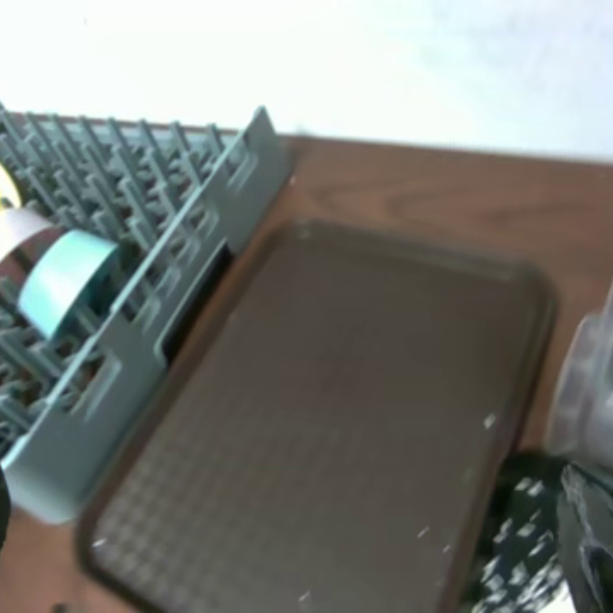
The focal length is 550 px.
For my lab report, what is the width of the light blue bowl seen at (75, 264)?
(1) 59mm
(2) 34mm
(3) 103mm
1
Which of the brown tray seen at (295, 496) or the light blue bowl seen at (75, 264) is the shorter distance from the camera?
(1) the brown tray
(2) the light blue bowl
1
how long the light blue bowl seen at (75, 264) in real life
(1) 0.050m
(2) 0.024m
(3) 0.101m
3
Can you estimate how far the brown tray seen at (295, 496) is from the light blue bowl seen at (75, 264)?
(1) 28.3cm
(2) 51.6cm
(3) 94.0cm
1
